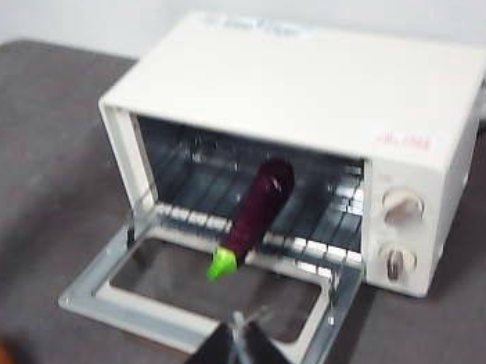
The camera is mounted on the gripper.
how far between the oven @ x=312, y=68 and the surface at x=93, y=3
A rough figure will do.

0.58 metres

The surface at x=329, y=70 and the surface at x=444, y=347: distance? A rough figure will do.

0.31 metres

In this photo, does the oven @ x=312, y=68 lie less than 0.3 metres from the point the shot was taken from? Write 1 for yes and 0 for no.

0

